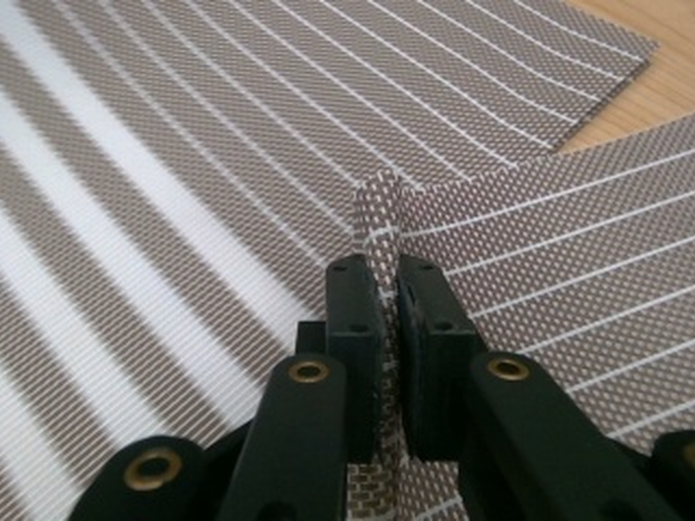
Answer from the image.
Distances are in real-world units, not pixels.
The spot at pixel [339, 233] and the spot at pixel [87, 122] are 9.7cm apart.
The spot at pixel [87, 122] sits 15.8cm from the camera.
The z-distance from the camera to the spot at pixel [474, 400] is 6.7cm.
Of the two, the spot at pixel [389, 33] and the spot at pixel [342, 170], the farther is the spot at pixel [389, 33].
